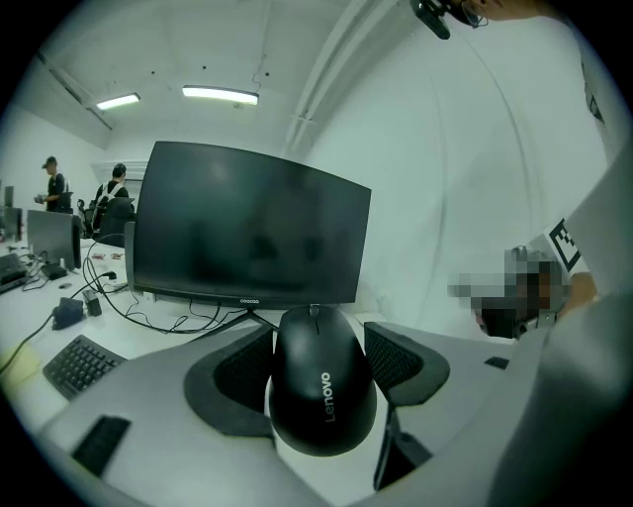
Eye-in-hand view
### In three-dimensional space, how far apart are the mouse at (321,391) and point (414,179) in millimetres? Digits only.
747

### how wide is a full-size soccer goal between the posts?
A full-size soccer goal is 7.32 m wide between the posts.

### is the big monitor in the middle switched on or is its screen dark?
The monitor's screen is dark.

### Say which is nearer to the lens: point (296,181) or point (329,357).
point (329,357)

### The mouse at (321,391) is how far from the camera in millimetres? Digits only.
58

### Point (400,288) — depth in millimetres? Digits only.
559

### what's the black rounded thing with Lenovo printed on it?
A computer mouse

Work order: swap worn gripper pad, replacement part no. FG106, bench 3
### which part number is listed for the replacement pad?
The replacement pad is part no. FG106.

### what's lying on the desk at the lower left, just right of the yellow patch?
It's a black keyboard.

